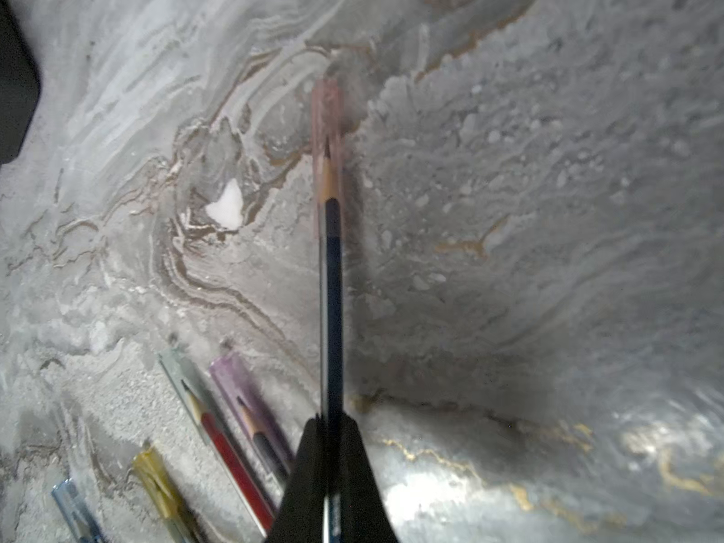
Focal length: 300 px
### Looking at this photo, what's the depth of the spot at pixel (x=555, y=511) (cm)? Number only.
8.8

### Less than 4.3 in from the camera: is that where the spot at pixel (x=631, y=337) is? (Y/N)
Y

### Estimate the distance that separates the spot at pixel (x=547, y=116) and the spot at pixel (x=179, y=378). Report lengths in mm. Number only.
175

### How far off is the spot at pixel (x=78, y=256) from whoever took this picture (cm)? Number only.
17.4

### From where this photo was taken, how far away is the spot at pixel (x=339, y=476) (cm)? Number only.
7.1

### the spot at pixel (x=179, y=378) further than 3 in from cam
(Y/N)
Y

